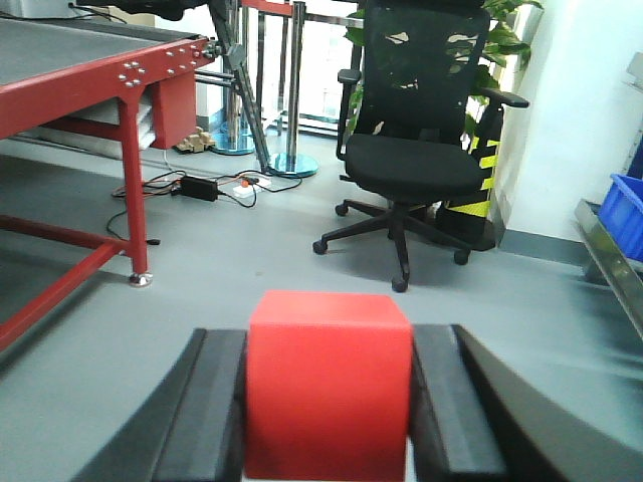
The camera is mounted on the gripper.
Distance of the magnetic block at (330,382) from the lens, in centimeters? 9.8 centimeters
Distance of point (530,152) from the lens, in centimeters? 203.0 centimeters
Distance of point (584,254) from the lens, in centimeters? 215.1 centimeters
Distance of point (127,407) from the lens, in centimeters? 125.4 centimeters
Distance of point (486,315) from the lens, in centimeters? 177.4 centimeters
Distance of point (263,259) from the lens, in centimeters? 195.4 centimeters
